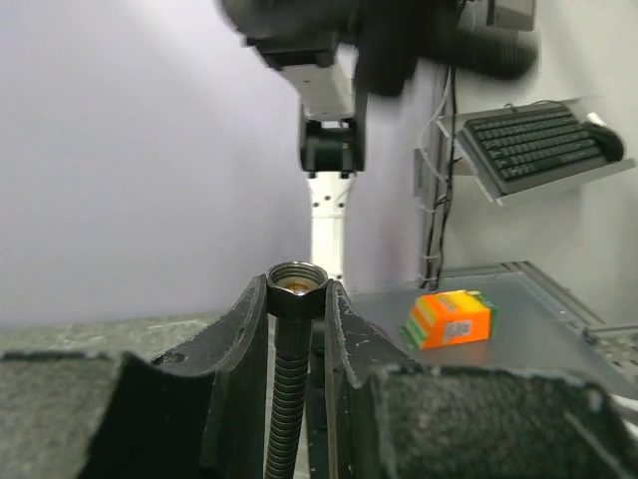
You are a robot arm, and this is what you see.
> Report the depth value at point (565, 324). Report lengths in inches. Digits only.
29.2
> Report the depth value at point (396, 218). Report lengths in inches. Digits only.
34.0
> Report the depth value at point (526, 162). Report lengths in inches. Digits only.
26.2
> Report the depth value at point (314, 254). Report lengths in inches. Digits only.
21.9
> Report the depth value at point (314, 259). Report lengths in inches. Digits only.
22.0
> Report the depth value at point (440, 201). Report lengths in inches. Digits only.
31.6
